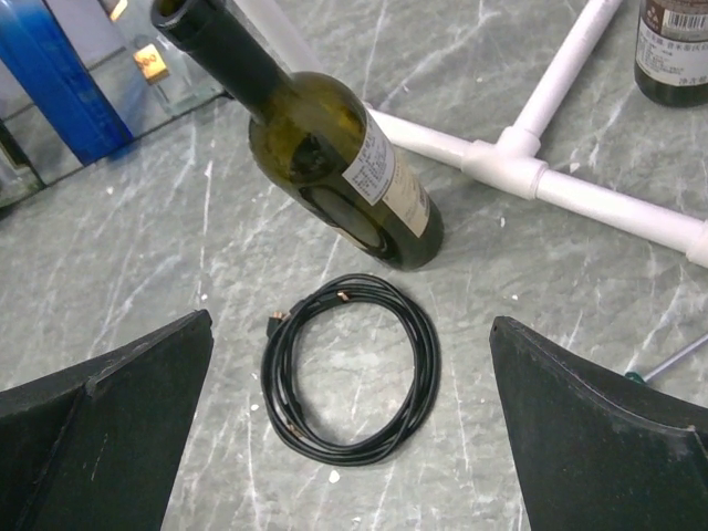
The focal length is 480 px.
[request] What's the depth to the surface at <467, 107>? (Unit: cm) Tell me briefly.
[reply] Roughly 46.2 cm.
[request] What's the depth to the surface at <543, 398>? (Unit: cm) Tell me briefly.
[reply] Roughly 10.2 cm.
[request] What's the depth to the surface at <457, 86>? (Unit: cm) Tell me briefly.
[reply] Roughly 47.4 cm.
[request] What's the depth to the surface at <65, 445>? (Unit: cm) Tell me briefly.
[reply] Roughly 8.0 cm.
